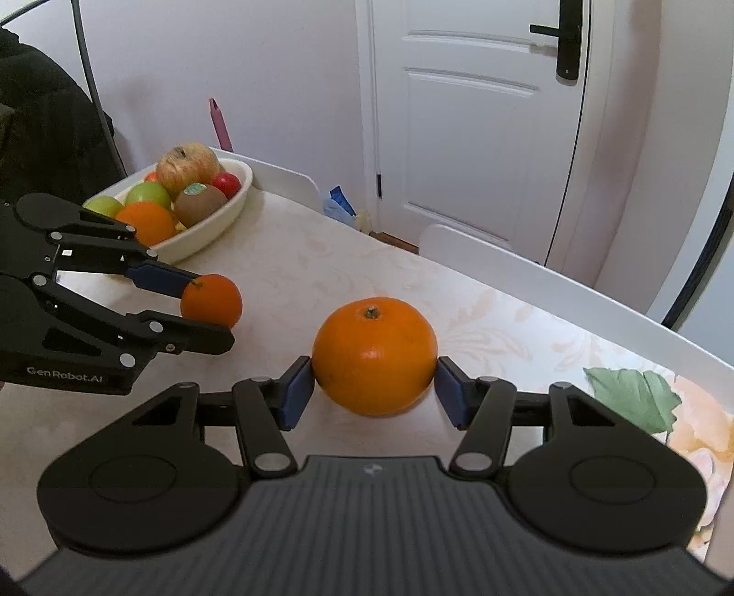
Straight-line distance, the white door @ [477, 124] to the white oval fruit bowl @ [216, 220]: 99.2 centimetres.
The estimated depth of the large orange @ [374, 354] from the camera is 11.7 centimetres.
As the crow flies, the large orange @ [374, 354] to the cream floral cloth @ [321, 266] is 14.4 centimetres.
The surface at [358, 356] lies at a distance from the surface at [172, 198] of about 29.7 centimetres.
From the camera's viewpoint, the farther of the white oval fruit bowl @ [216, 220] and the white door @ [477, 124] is the white door.
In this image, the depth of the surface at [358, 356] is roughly 11.7 centimetres.
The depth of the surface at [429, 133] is 114.2 centimetres.
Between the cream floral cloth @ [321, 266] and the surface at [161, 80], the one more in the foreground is the cream floral cloth @ [321, 266].
